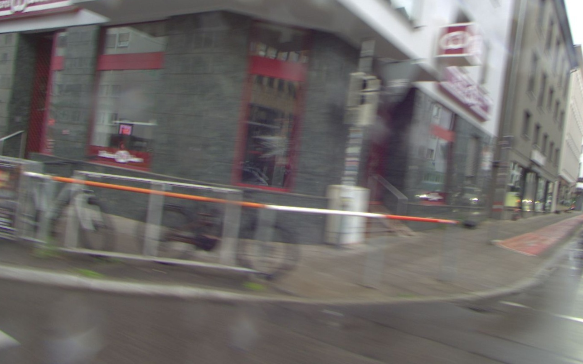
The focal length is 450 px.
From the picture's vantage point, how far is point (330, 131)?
27.2 feet

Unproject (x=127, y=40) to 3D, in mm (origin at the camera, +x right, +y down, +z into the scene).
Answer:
(-3491, -2935, 10097)

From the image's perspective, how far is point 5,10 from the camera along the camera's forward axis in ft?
41.1

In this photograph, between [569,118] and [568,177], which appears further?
[568,177]

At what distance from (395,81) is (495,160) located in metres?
15.3

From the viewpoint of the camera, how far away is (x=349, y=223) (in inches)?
333

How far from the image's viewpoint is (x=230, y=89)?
25.9 ft

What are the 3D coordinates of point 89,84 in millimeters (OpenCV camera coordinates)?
(-4356, -2040, 10306)

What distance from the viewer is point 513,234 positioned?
1525cm

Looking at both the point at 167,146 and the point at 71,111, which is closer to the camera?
the point at 167,146

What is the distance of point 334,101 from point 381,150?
3809 mm

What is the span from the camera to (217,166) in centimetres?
793

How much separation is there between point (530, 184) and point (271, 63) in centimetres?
2370

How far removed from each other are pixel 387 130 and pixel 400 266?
535 cm

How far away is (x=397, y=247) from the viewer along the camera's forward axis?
8.84 m

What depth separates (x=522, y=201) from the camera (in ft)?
83.5

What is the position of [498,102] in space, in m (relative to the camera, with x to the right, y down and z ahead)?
(8.76, -3.25, 18.07)

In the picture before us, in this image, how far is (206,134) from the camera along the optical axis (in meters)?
7.98

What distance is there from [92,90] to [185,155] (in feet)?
11.7

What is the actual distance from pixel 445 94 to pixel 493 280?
23.0 feet

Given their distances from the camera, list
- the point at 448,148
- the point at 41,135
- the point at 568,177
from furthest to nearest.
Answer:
the point at 568,177, the point at 448,148, the point at 41,135

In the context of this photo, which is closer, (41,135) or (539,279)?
(539,279)

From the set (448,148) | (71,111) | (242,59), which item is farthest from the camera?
(448,148)
